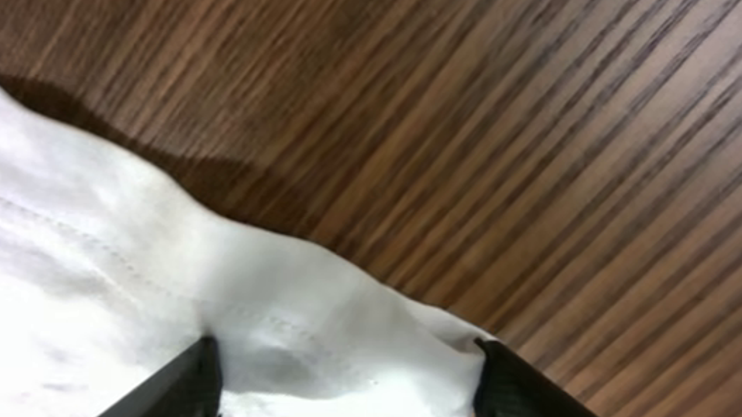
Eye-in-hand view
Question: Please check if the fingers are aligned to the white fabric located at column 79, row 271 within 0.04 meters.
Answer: No

